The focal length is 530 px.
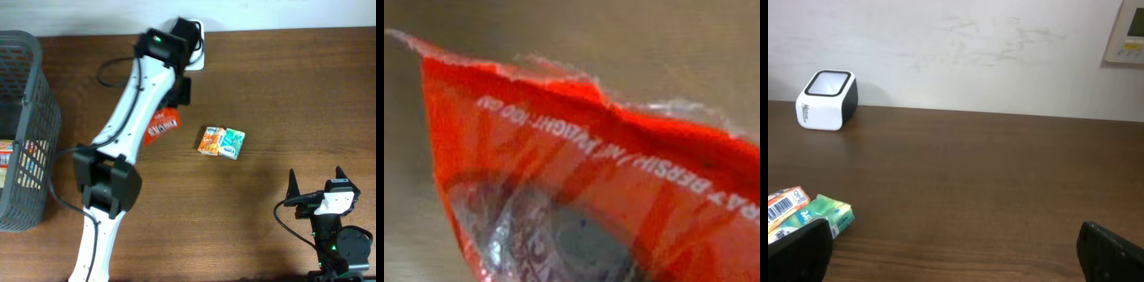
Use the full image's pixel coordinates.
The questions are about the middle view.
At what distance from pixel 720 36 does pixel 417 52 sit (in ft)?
0.429

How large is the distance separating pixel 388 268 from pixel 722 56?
0.627ft

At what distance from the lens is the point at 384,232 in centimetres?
27.0

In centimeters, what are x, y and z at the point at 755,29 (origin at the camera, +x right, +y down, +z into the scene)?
(7.3, -4.4, 20.6)

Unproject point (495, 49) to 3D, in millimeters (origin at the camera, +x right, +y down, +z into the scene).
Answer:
(-31, -38, 237)

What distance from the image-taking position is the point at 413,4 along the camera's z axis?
243 millimetres

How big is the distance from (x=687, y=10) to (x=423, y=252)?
0.168 metres

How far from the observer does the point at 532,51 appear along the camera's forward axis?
0.233 metres

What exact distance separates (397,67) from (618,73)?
99 mm

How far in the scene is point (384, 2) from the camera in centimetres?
24.7

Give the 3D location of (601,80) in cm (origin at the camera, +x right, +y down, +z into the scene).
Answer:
(1.3, -2.5, 22.7)

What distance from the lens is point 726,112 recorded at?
215 mm

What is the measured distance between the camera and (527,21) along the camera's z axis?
231 millimetres

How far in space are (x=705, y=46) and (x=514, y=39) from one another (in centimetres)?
8.0

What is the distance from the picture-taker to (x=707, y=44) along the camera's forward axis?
21.2 centimetres

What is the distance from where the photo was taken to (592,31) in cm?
22.4

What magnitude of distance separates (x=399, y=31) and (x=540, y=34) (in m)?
0.063

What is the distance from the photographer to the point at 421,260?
0.267 metres
